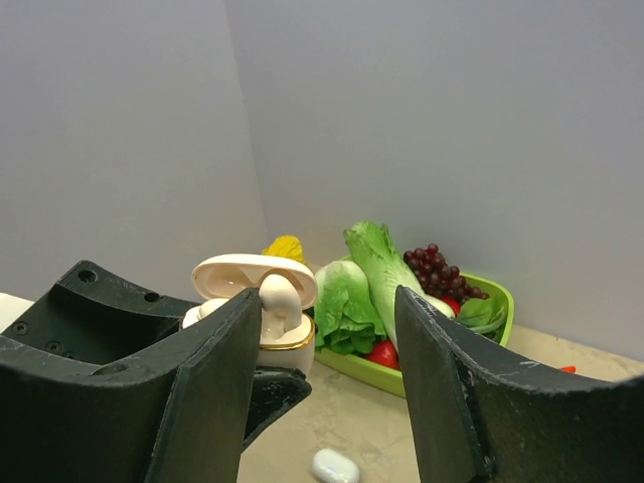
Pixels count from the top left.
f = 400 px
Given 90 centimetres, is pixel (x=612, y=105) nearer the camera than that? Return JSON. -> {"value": true}
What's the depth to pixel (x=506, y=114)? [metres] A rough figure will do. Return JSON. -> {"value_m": 0.58}
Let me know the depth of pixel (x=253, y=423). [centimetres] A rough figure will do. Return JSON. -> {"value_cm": 15}
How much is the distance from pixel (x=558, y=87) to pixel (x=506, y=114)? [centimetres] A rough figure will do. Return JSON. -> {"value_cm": 7}
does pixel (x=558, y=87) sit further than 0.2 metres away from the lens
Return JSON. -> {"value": true}
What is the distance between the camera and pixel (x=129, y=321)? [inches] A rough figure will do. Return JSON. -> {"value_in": 7}
